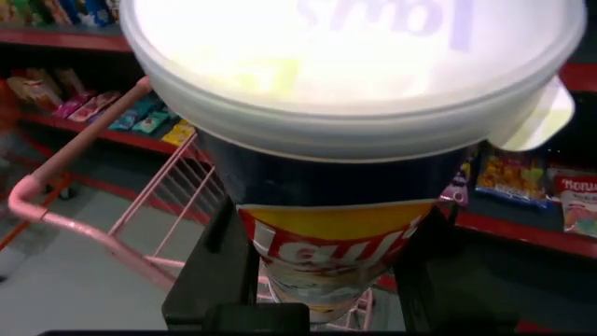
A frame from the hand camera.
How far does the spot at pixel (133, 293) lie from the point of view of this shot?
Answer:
Roughly 127.8 cm from the viewpoint.
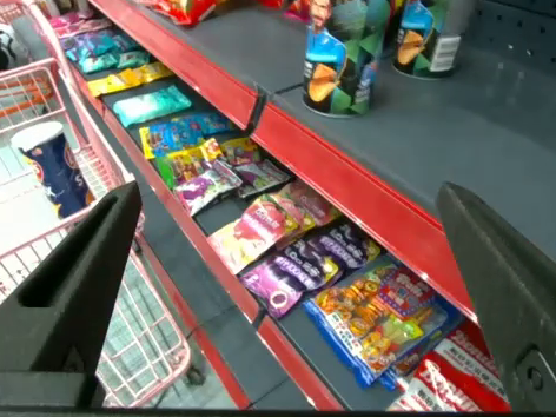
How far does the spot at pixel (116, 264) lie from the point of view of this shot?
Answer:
Roughly 10.4 cm from the viewpoint.
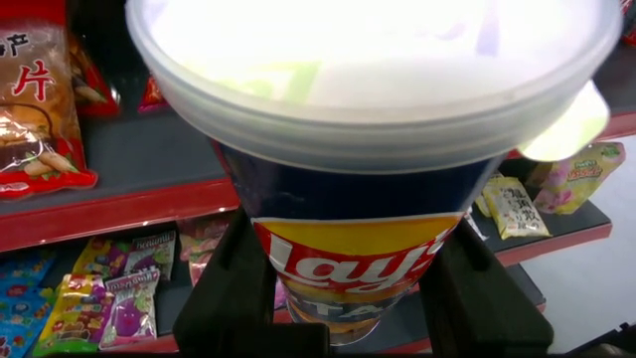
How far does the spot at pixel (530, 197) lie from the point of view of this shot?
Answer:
Roughly 88.4 cm from the viewpoint.
